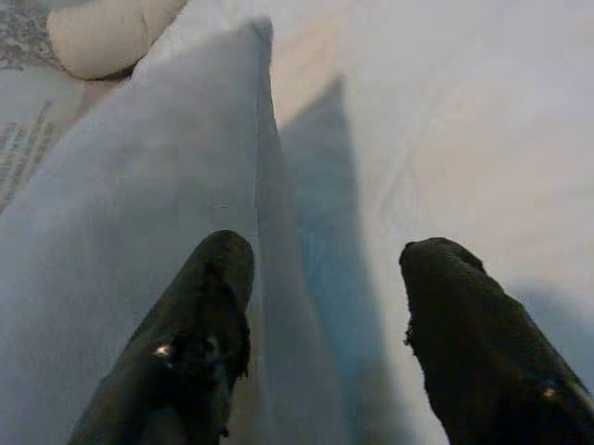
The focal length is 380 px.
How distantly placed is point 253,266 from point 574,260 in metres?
0.129

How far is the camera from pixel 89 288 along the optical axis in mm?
128

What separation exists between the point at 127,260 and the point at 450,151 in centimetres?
16.9

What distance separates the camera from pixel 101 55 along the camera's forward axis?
92.3 cm

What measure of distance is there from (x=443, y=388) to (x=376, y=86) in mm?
239

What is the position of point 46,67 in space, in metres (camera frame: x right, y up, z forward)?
(-0.608, 0.370, 0.916)

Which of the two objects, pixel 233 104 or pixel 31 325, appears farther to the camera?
pixel 233 104

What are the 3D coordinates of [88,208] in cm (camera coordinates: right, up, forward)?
(-8.9, 0.5, 16.1)

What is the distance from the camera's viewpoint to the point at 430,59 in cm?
24.4

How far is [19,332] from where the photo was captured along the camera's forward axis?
0.116m

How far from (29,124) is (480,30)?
34.18 inches

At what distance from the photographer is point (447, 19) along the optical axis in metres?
0.247

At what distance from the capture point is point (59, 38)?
2.978 ft

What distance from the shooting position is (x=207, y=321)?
0.066 m

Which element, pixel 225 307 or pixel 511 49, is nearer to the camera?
pixel 225 307

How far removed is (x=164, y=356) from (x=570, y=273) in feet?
0.502

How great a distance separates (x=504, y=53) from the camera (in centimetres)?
20.6

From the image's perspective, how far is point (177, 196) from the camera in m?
0.169

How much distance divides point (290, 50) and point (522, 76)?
0.859ft

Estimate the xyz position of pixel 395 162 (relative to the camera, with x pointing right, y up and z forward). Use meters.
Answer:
(0.061, 0.034, 0.230)

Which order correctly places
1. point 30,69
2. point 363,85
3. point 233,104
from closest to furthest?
point 233,104
point 363,85
point 30,69

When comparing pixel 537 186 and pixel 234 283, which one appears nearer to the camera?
pixel 234 283

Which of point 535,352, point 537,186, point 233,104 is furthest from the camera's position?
point 233,104
